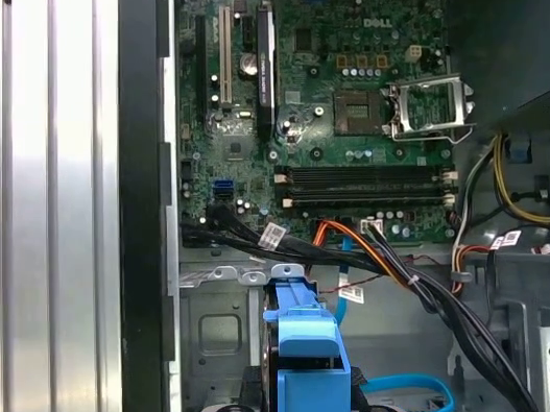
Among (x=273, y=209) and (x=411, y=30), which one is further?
(x=411, y=30)

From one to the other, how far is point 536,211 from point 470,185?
0.075 metres

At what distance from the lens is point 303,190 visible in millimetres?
354

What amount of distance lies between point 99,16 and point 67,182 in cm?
15.8

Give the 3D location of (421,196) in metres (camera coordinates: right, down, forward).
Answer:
(0.127, -0.008, 0.360)

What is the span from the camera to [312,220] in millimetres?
355

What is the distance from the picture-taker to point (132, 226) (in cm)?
19.7

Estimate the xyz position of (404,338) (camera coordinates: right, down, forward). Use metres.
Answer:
(0.120, 0.123, 0.376)

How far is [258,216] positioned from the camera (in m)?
0.357

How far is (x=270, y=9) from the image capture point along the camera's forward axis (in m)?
0.308

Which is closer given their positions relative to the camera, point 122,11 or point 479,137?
point 122,11

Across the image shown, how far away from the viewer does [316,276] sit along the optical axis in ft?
1.026

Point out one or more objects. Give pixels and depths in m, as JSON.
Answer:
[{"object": "motherboard", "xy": [328, 86], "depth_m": 0.376}]

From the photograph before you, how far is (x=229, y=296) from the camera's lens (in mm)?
364

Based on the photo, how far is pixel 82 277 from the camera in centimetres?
36.0

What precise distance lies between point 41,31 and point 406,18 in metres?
0.336

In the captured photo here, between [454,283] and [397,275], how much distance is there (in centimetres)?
7.6
